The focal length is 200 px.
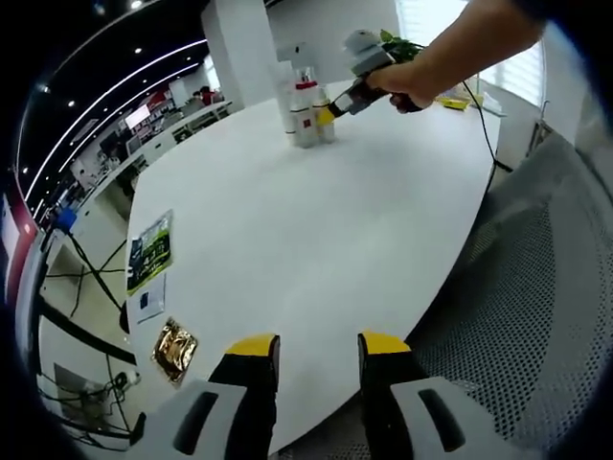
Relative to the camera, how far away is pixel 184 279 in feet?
0.704

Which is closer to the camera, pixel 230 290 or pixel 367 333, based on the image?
pixel 367 333

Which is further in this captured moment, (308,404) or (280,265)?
(280,265)

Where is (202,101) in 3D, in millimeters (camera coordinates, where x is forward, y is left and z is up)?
(2849, 2285, 2853)

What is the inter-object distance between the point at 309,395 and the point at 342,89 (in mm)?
1182

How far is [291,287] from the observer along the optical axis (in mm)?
187

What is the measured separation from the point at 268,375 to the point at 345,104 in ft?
1.111

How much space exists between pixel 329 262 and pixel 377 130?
1.166 feet

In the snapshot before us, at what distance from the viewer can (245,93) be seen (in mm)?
1992

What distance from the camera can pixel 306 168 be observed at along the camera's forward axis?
0.319 meters

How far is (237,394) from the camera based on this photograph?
2.11 inches

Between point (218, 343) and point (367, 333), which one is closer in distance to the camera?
point (367, 333)

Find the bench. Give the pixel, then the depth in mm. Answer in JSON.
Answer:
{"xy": [306, 220], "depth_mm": 240}

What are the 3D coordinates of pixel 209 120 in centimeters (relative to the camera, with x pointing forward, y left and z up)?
(277.8, 191.9, 220.2)

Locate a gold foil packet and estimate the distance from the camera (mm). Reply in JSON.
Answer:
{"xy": [172, 347], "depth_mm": 157}

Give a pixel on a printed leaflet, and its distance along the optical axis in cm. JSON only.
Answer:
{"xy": [148, 257], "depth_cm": 25.3}

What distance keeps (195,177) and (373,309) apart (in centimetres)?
46.1

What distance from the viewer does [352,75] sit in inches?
79.48

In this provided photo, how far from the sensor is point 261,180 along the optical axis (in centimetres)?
32.0

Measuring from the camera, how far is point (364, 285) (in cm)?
17.6
